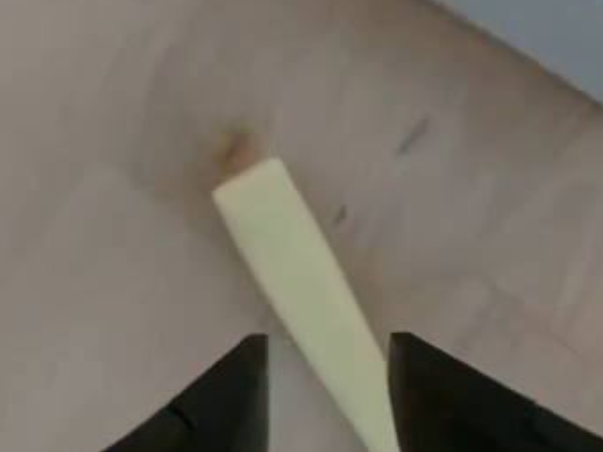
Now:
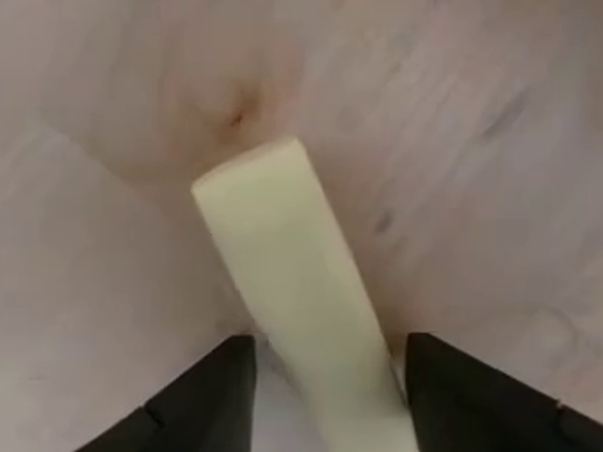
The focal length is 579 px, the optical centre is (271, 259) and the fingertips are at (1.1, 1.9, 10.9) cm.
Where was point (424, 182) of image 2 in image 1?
[364, 185]
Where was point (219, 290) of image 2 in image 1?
[231, 273]
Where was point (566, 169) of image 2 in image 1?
[463, 170]
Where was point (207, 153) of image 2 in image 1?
[215, 177]
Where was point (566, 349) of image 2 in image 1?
[489, 304]
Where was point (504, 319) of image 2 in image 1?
[438, 282]
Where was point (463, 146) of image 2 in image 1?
[387, 158]
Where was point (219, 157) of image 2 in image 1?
[224, 177]
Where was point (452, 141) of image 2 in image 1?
[380, 155]
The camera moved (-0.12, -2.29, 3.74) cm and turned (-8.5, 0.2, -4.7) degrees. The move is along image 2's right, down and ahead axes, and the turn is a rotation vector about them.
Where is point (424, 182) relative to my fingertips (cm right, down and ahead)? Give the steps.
In image 1: (364, 185)
Lens distortion: small
Corrected for the turn = (364, 185) rotated by (8.5, -0.2, 4.7) degrees = (374, 104)
Disparity in y = 104 - 182 = -78 px
Pixels from centre = 104 - 259 = -155 px
Depth = (focal length * move down - pixels from centre * move ahead) / disparity = (579 * (-2.29) - (-155) * 3.74) / (-78) = (-1325.91 - (-579.7)) / (-78) = -746.21 / (-78) = 9.6 cm
Right of the camera = (x - centre x) * depth / focal length = (424 - 271) * 9.6 / 579 = 2.5 cm
Down from the camera = (y - centre y) * depth / focal length = (182 - 259) * 9.6 / 579 = -1.3 cm
Offset = (right, down, depth) - fingertips = (2.5, -1.3, 9.6) - (1.1, 1.9, 10.9) = (1.4, -3.2, -1.3) cm
Between the fingers? no
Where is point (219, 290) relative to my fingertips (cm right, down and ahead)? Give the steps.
In image 1: (231, 273)
Lens distortion: small
Corrected for the turn = (231, 273) rotated by (8.5, -0.2, 4.7) degrees = (231, 183)
Disparity in y = 183 - 290 = -107 px
Pixels from centre = 183 - 259 = -76 px
Depth = (focal length * move down - pixels from centre * move ahead) / disparity = (579 * (-2.29) - (-76) * 3.74) / (-107) = (-1325.91 - (-284.24)) / (-107) = -1041.67 / (-107) = 9.7 cm
Right of the camera = (x - centre x) * depth / focal length = (219 - 271) * 9.7 / 579 = -0.9 cm
Down from the camera = (y - centre y) * depth / focal length = (290 - 259) * 9.7 / 579 = 0.5 cm
Offset = (right, down, depth) - fingertips = (-0.9, 0.5, 9.7) - (1.1, 1.9, 10.9) = (-2.0, -1.4, -1.2) cm
Between the fingers? maybe
